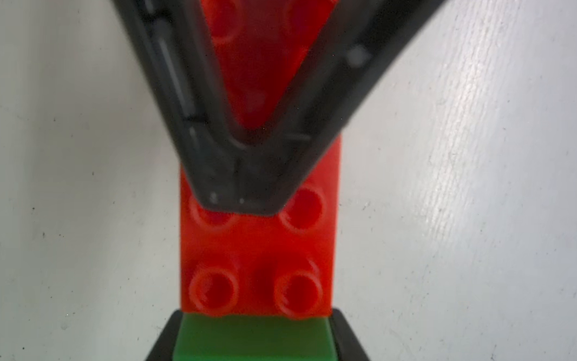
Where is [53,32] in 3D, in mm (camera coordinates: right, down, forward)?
(-128, -75, 180)

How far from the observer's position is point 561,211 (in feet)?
0.757

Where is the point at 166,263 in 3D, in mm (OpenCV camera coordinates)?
(-74, 45, 224)

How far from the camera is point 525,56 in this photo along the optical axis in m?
0.203

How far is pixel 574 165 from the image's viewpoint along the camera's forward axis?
22.3 centimetres

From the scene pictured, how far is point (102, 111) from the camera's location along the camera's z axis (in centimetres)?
19.5

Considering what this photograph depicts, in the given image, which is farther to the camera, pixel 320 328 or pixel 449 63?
pixel 449 63

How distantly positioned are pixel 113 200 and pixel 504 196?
0.227 metres

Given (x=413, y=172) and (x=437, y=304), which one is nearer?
(x=413, y=172)

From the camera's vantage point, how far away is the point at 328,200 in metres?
0.075

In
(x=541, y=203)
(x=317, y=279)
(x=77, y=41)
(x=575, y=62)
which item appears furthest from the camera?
(x=541, y=203)

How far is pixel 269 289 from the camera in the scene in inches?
3.20

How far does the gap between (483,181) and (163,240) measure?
0.189 metres

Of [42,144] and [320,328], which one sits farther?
[42,144]

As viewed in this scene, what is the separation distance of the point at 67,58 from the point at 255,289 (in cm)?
17.6

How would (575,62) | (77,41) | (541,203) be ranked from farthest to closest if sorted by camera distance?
(541,203)
(575,62)
(77,41)

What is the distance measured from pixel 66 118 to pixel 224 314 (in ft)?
0.554

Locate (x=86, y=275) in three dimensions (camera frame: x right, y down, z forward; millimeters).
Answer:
(-123, 53, 223)

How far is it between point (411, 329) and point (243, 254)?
0.660 feet

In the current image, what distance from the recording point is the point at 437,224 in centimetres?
22.8

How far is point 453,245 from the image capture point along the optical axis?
0.764 ft

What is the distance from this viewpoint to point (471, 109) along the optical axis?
21.0cm
